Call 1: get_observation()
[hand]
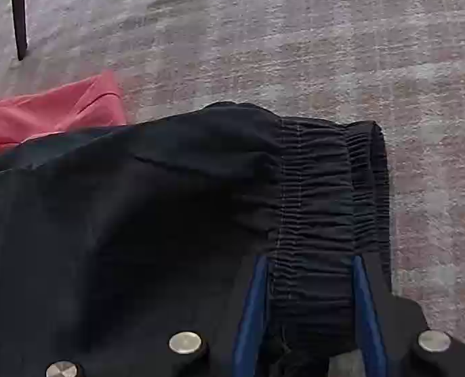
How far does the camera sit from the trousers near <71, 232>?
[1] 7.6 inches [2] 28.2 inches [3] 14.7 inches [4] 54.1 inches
[1]
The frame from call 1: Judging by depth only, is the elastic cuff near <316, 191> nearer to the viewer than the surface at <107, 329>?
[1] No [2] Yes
[2]
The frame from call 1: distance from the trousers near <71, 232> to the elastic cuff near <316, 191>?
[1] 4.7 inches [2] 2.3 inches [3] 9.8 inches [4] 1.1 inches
[1]
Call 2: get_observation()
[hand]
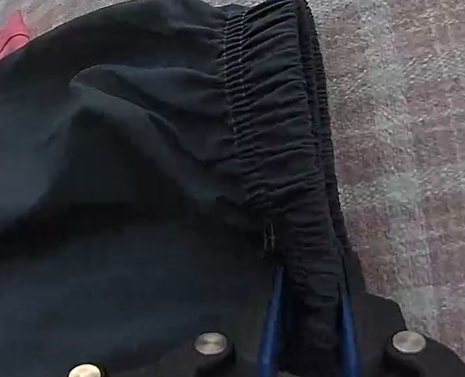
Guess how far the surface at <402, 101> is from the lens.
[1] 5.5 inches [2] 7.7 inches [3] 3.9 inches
[1]
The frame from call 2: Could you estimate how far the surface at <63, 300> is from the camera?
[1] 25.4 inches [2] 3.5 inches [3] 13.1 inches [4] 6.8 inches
[4]
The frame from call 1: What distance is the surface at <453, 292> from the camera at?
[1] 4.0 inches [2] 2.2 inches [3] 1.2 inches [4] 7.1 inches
[4]
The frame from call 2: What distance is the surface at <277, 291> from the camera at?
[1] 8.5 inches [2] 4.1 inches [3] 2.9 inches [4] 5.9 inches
[2]
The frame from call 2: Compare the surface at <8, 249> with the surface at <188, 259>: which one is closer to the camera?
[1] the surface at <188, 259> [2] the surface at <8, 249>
[1]
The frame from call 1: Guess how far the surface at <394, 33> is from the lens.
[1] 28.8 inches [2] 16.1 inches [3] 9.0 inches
[3]
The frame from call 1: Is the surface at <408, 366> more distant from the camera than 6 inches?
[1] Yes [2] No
[2]
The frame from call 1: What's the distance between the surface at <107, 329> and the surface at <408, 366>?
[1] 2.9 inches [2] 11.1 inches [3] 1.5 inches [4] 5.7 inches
[4]
